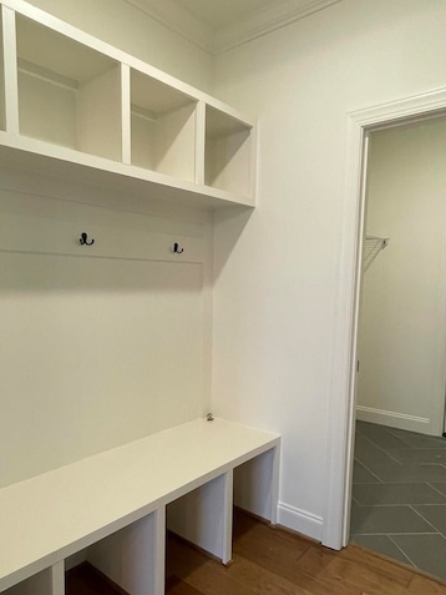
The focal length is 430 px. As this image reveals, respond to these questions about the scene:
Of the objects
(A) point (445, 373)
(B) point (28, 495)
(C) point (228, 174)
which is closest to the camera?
(B) point (28, 495)

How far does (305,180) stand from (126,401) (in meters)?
1.41

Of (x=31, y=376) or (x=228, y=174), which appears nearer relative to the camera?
(x=31, y=376)

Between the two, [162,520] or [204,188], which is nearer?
[162,520]

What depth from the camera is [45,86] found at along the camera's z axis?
1750 millimetres

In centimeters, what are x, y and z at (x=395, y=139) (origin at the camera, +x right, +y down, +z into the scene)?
(154, -142, 433)

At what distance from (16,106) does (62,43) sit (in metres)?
0.37

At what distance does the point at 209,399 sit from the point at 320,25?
2009mm

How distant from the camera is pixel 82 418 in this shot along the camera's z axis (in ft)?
6.08

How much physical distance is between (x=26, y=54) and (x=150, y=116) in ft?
2.21

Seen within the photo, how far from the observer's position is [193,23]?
240 cm

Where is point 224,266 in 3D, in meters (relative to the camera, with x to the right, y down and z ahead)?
(0.00, -0.17, 2.56)

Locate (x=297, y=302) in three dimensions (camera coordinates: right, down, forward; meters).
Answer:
(0.37, 0.04, 2.30)

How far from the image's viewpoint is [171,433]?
225cm

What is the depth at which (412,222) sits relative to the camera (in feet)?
14.1

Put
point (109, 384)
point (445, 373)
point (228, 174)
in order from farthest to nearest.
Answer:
point (445, 373) → point (228, 174) → point (109, 384)

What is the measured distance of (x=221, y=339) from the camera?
2.58 m

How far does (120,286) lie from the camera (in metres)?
2.02

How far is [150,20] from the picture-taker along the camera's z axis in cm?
219

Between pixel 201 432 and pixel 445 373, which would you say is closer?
pixel 201 432

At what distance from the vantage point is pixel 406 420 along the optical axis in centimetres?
422

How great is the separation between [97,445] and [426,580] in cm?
162

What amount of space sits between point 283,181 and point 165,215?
0.64m
